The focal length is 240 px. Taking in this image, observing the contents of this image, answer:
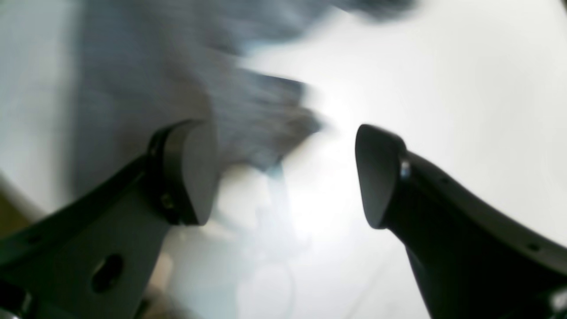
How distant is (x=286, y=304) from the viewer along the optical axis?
9.37 inches

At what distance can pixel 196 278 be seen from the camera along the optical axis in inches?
9.14

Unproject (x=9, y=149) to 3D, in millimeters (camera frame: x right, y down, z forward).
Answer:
(-254, -10, 219)

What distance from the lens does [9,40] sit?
0.212 metres

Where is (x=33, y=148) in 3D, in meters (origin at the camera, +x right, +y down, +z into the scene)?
(-0.232, -0.011, 0.221)

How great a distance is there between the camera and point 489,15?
243mm

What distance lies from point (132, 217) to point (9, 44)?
27.8 centimetres

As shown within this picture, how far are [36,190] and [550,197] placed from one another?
20.52 inches

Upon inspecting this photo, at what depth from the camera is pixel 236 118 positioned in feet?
0.734

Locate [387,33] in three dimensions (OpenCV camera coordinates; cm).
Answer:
(10.0, -12.2, 23.4)

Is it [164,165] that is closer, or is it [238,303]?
[164,165]

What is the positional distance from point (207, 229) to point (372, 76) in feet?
0.708

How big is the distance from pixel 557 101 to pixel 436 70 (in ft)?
0.468

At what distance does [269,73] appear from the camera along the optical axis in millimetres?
227

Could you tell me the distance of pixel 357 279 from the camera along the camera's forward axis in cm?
24.3

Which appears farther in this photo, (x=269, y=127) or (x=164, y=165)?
(x=269, y=127)

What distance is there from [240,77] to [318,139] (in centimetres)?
9.2

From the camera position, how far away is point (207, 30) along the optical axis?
0.721 feet

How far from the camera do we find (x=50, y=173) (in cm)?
22.2

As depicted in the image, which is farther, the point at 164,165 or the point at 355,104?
the point at 355,104

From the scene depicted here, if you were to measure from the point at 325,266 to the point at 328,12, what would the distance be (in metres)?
0.245
